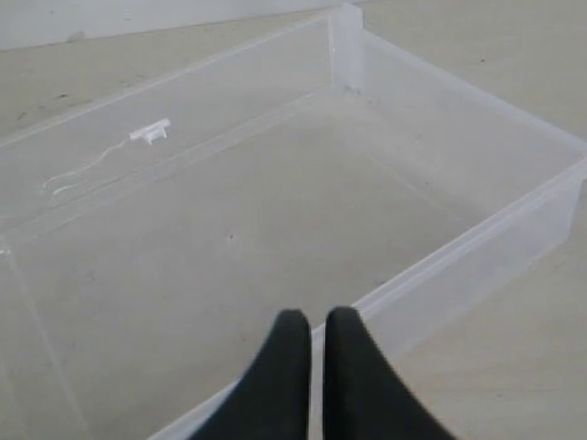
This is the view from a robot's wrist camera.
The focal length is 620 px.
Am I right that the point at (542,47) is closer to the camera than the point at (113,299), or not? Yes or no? no
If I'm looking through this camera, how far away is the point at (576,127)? about 43.2 centimetres
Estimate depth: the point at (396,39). about 57.1 centimetres
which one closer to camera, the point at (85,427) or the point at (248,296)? the point at (85,427)
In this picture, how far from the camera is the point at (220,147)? about 47.3 centimetres
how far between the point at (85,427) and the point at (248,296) about 10.3 centimetres
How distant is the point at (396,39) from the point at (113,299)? about 35.6 centimetres
